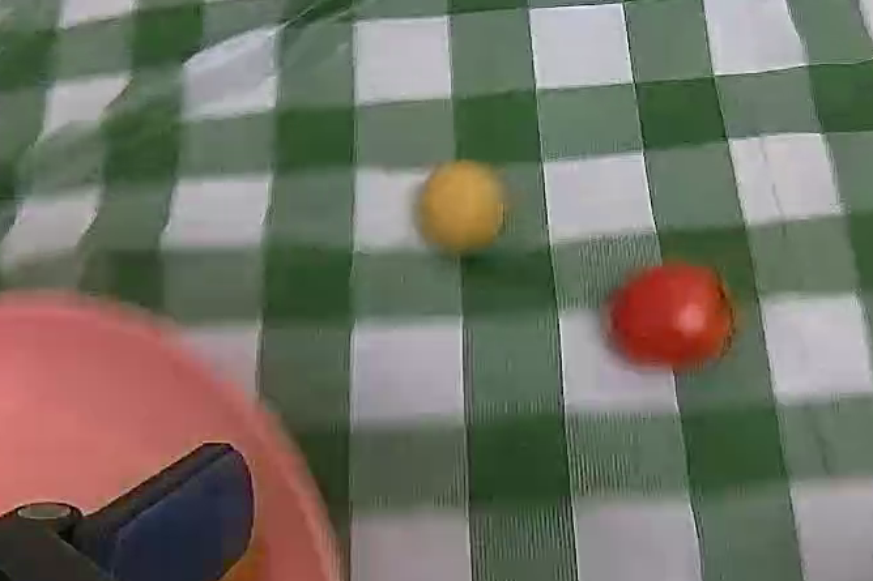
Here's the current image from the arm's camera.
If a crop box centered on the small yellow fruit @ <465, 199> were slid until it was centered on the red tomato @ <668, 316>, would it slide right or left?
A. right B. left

A. right

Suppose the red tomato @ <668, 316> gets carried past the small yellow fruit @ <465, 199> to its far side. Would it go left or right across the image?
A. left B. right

A. left

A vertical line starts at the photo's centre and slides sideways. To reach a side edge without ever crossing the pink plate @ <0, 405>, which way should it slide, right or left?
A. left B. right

B. right

